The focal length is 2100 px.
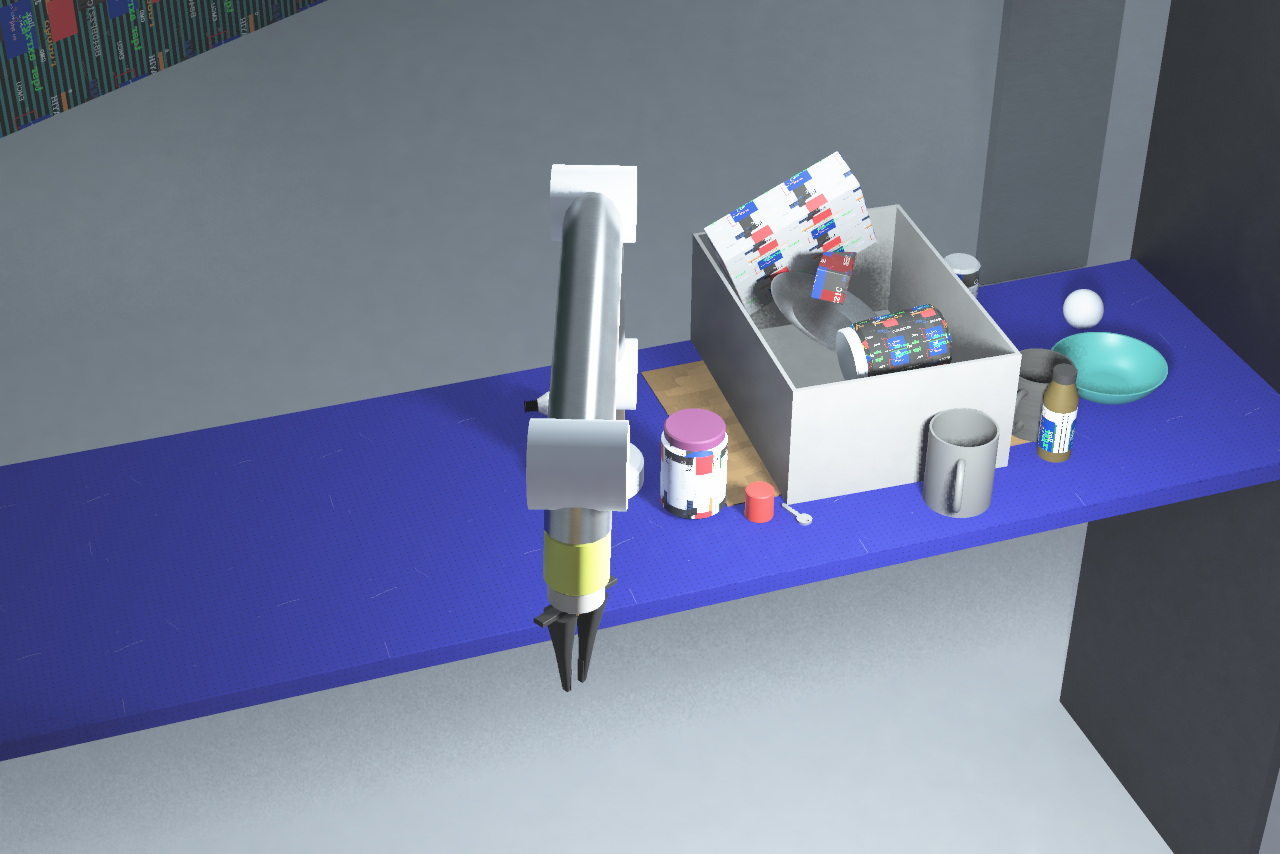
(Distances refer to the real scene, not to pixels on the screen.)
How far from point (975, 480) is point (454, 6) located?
12.625 feet

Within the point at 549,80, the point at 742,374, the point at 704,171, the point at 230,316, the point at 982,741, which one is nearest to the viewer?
the point at 742,374

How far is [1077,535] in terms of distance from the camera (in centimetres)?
402.9

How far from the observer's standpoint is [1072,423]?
2666mm

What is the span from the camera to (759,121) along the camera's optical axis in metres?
5.47

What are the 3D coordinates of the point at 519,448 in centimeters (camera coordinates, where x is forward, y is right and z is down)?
(271.4, -15.6, 2.8)

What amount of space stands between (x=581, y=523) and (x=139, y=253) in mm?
3137

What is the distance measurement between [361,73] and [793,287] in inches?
125.41

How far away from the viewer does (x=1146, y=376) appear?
2.83 m

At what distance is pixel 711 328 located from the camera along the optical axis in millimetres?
2819

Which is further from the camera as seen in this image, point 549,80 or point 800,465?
point 549,80

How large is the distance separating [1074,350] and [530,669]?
1.27m

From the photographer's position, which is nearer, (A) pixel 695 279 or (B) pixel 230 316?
(A) pixel 695 279

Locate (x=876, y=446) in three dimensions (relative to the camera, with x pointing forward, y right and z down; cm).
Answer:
(260.6, 29.4, 2.4)

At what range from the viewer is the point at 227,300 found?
4724 millimetres

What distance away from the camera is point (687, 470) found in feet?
8.33

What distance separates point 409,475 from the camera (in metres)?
2.66
